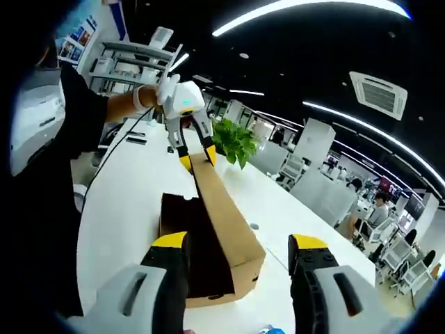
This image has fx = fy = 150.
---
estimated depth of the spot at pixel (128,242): 266 mm
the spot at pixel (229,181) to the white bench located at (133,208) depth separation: 486 mm
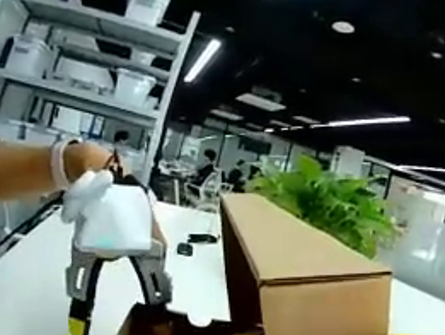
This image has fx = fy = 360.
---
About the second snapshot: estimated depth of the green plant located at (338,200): 747 mm
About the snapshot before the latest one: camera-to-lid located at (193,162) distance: 332 mm
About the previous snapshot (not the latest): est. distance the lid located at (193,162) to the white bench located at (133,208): 269 mm
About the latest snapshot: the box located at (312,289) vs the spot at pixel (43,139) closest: The box located at (312,289)
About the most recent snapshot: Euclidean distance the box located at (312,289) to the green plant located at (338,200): 691 mm
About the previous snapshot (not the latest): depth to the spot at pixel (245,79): 4011 mm
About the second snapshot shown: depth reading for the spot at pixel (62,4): 2469 mm
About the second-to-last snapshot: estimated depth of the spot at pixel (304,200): 1011 mm
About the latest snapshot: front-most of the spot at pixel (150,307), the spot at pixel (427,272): The spot at pixel (150,307)
